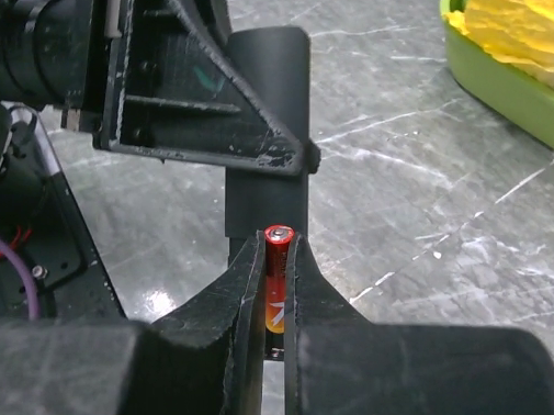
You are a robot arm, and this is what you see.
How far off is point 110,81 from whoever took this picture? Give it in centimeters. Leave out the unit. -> 18.7
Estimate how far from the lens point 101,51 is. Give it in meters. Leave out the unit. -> 0.192
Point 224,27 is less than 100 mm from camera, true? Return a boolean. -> false
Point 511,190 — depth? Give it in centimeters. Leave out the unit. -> 38.8
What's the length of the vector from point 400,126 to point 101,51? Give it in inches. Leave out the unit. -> 12.3
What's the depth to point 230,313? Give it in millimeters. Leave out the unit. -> 83
